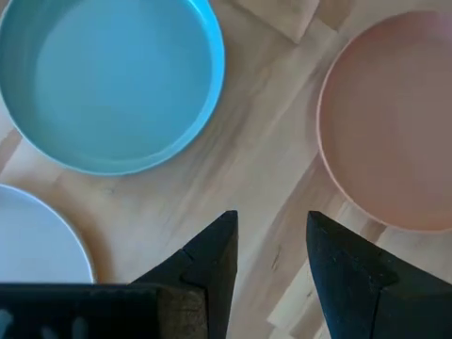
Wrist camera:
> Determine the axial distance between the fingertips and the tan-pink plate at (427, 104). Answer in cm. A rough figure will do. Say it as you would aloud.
Eighteen centimetres.
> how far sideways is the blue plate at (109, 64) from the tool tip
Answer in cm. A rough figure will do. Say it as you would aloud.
Left: thirteen centimetres.
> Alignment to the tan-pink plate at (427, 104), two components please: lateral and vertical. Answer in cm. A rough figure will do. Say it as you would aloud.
Right: fifteen centimetres, up: two centimetres.
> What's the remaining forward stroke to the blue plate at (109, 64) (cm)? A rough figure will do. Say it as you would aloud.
Eighteen centimetres.
